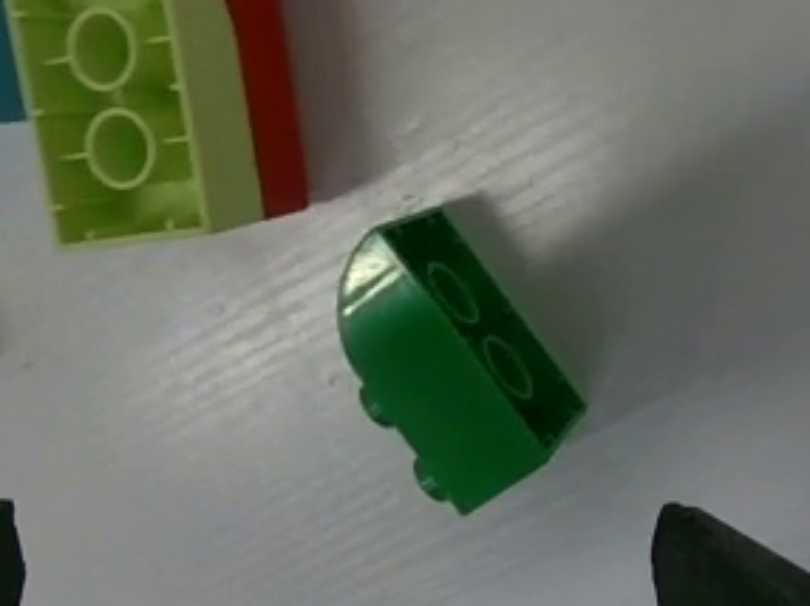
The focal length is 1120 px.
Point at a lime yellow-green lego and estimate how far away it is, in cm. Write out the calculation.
Location: (120, 24)
Opposite edges: (29, 111), (240, 68)
Apparent size = √((240 − 29)² + (111 − 68)²) = 215 px
True size ≈ 3.6 cm
Depth = focal length × true size ÷ apparent size = 1120 × 3.6 ÷ 215 = 18.8 cm
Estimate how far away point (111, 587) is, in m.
0.260
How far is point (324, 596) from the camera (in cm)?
23.8
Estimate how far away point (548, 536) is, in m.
0.216
